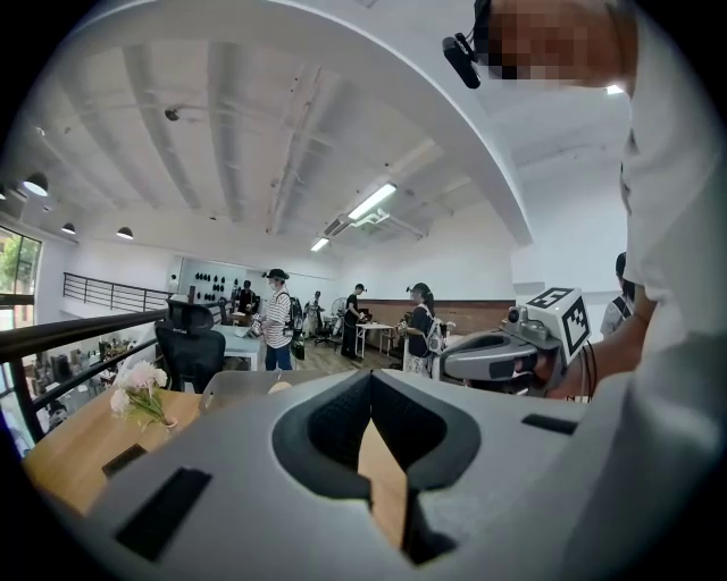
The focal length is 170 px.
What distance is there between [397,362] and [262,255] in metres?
5.270

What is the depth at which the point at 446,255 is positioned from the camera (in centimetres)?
309.0

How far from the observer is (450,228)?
3.049 meters

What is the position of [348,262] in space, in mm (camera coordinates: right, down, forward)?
(-583, -897, 5987)

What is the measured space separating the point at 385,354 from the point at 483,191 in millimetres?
3914

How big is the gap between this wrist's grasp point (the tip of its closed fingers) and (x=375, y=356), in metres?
4.092

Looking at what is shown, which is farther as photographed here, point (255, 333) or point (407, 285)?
point (407, 285)

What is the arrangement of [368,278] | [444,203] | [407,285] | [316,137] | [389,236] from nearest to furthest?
[316,137] → [444,203] → [407,285] → [389,236] → [368,278]

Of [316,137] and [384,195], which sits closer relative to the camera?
[316,137]

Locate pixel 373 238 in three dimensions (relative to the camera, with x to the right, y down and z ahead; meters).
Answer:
(0.243, -1.418, 4.818)

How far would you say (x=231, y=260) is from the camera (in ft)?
16.117

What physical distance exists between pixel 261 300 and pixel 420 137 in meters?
6.353

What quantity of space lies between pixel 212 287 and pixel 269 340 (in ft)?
19.204

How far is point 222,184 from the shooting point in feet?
8.786

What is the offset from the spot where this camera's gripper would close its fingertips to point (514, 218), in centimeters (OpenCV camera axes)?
(145.4, -73.8, 119.0)

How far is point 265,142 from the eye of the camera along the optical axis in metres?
2.012

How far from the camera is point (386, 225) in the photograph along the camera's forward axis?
10.675 feet

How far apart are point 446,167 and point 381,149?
0.982 meters

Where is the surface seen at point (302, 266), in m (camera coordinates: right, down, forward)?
(-2.100, -0.746, 5.603)

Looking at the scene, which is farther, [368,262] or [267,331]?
[368,262]

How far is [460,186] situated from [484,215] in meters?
0.665

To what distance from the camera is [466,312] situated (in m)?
2.696

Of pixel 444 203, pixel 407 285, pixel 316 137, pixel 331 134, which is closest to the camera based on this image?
pixel 316 137

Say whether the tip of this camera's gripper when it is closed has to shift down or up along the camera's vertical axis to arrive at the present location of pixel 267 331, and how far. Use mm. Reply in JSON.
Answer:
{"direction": "down", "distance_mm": 453}

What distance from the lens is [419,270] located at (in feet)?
11.812

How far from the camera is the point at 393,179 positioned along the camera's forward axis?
2.426 metres

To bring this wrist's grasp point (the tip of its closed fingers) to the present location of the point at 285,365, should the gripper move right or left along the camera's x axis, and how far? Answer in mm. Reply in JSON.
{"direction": "left", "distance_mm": 949}
